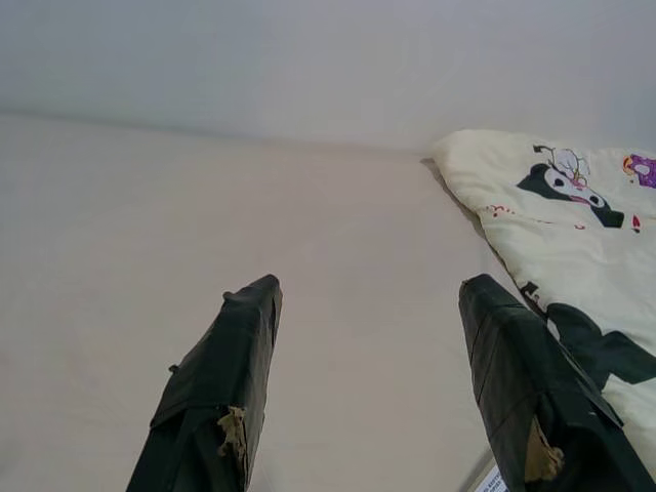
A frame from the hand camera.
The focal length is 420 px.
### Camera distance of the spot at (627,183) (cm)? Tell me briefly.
Close to 82.3 cm.

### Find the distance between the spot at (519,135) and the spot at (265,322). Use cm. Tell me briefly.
Looks like 87.3 cm.

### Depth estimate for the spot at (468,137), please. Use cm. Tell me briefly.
Roughly 80.9 cm.

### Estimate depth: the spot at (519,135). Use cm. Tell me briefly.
Looks like 82.9 cm.

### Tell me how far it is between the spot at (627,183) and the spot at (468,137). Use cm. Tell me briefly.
Approximately 33.8 cm.

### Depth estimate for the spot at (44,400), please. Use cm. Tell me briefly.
36.7 cm.

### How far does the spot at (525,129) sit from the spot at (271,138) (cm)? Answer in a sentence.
The distance is about 53.2 cm.

